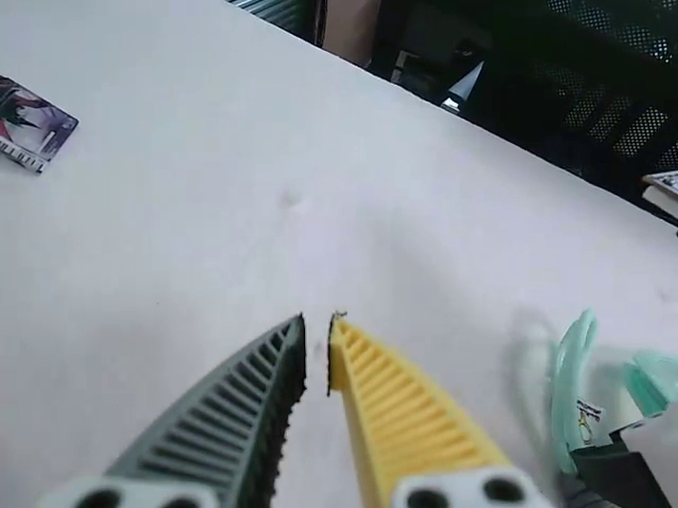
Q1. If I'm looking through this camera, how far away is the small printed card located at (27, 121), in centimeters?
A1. 27.7 centimeters

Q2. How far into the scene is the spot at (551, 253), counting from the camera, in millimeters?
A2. 362 millimeters

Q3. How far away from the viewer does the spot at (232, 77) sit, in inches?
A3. 16.2 inches

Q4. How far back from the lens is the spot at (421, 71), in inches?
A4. 62.5 inches

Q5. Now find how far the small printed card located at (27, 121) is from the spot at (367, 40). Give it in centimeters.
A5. 122.7 centimeters

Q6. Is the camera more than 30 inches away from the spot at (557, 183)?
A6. No

